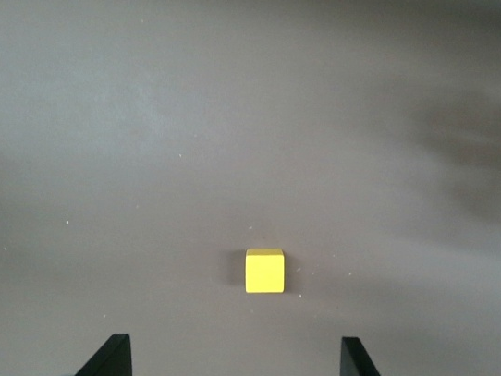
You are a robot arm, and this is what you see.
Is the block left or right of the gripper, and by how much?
17 mm right

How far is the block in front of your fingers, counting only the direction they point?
about 294 mm

